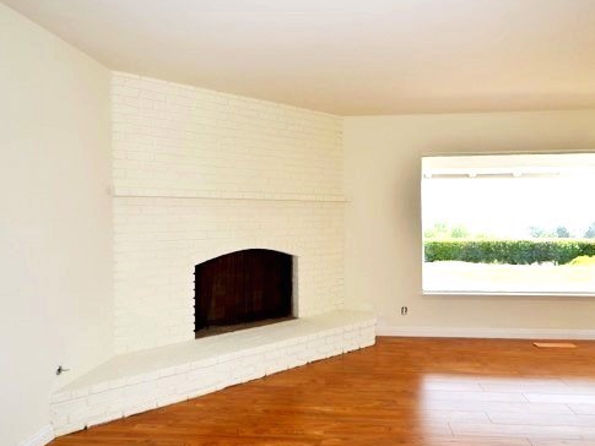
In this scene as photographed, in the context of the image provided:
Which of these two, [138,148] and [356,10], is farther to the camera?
[138,148]

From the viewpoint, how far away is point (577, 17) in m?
2.69

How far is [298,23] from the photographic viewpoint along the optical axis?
9.30 feet

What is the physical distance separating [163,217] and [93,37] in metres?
1.54

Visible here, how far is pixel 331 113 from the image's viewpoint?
5.31 metres

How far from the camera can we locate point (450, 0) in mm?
2485

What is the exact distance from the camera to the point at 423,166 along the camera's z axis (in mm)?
5468

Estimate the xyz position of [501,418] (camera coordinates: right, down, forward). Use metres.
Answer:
(1.37, 1.31, 3.18)

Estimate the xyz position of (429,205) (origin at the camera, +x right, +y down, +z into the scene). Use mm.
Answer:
(1529, -205, 5481)

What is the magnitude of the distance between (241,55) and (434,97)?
205 centimetres

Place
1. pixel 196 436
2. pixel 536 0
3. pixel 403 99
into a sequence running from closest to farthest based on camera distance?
pixel 536 0, pixel 196 436, pixel 403 99

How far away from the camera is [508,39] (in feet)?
9.98

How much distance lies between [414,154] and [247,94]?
2042 millimetres

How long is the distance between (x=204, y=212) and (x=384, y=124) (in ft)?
7.71

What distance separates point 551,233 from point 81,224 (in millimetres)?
4799

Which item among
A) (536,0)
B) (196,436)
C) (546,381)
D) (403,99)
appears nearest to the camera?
(536,0)

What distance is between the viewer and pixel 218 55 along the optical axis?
3.43m

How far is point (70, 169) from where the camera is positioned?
3286mm

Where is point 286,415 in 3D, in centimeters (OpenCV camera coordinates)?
(-7, 133, 331)

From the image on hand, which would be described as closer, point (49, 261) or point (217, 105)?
point (49, 261)

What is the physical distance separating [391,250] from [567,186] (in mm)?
2095

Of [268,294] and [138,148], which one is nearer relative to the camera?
[138,148]

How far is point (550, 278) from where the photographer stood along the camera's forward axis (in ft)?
17.4
